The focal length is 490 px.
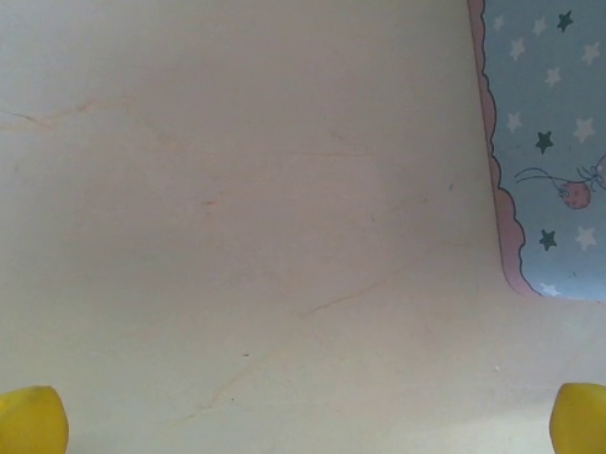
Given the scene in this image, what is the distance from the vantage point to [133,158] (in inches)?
5.33

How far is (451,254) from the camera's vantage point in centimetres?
16.5

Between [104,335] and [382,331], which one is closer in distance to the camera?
[104,335]

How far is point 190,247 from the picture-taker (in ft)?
0.454

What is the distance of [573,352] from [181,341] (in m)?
0.142

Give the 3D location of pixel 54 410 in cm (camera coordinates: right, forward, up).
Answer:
(-4.7, 9.1, -3.5)

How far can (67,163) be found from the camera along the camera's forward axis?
0.426ft

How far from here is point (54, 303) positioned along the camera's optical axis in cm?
12.7

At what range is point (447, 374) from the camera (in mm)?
162

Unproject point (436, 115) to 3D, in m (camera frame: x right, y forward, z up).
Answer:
(0.046, 0.167, 0.039)

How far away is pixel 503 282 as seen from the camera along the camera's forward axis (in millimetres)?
171

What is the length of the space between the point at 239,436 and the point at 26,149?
0.099 m

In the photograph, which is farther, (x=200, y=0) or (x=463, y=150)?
(x=463, y=150)

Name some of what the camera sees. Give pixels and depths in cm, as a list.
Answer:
- tin (581, 121): 13.3 cm

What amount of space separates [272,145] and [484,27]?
3.38 inches

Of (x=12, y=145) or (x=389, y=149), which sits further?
(x=389, y=149)

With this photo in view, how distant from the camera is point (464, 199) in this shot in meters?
0.168

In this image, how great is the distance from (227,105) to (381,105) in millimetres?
51
